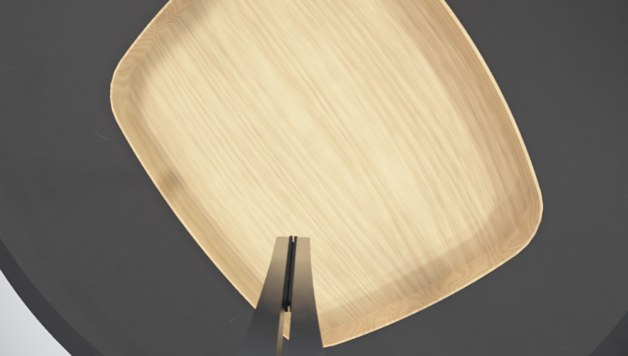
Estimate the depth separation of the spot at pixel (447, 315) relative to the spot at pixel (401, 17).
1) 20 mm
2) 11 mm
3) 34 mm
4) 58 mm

4

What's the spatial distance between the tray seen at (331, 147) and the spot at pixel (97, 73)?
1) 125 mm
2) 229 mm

2

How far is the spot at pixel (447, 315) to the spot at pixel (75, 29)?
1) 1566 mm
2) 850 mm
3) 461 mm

3

